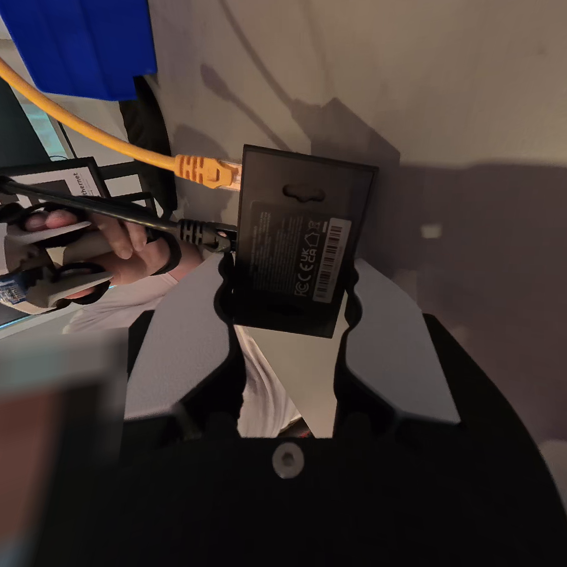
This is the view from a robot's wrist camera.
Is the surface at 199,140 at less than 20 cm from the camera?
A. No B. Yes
A
